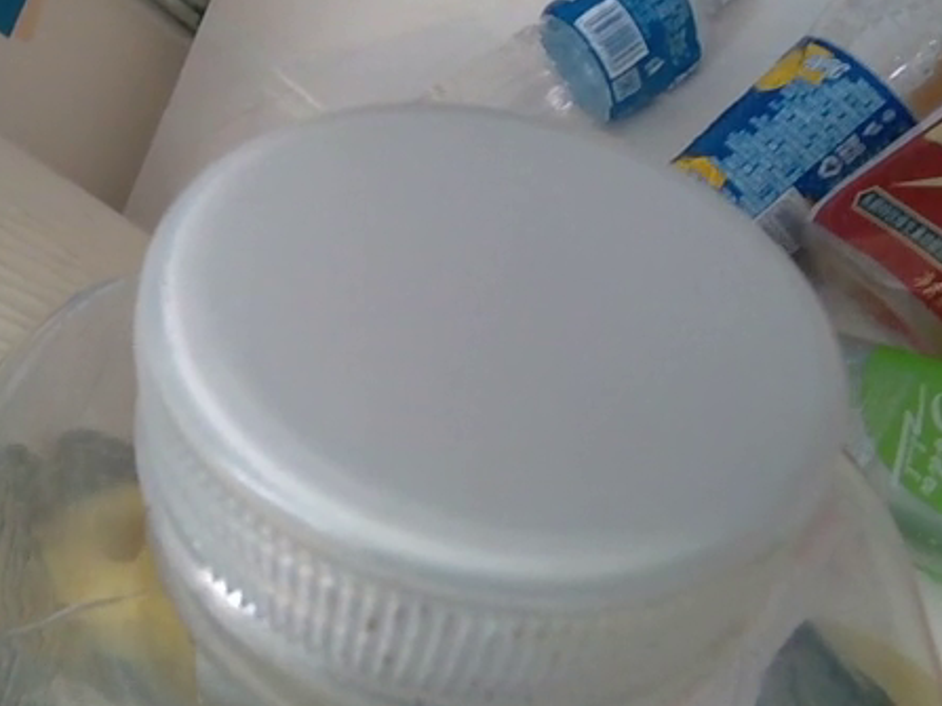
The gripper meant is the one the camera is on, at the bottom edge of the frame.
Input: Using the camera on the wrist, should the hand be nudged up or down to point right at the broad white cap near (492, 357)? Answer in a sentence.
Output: The gripper should go up.
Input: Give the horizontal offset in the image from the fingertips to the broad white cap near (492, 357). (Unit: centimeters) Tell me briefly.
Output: Looks like 1.0 centimetres right.
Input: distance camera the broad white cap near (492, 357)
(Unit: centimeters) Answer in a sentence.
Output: Its depth is about 7.0 centimetres.
